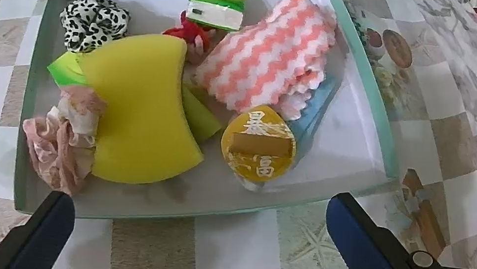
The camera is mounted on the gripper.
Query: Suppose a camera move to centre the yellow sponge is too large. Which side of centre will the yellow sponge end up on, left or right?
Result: right
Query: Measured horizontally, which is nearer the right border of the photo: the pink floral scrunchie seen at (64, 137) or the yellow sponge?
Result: the yellow sponge
